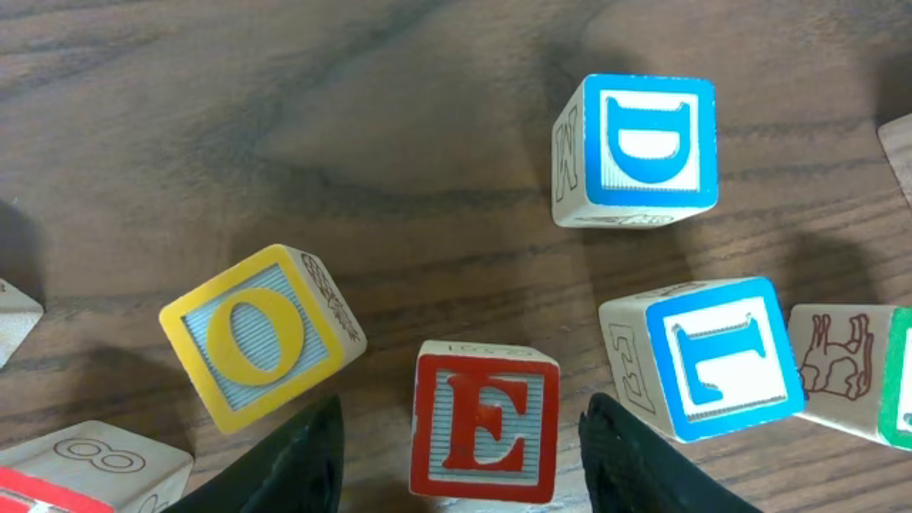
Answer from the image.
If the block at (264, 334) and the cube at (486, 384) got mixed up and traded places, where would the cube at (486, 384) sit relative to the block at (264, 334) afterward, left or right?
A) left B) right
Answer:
A
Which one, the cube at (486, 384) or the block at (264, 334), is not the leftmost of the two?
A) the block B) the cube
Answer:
B
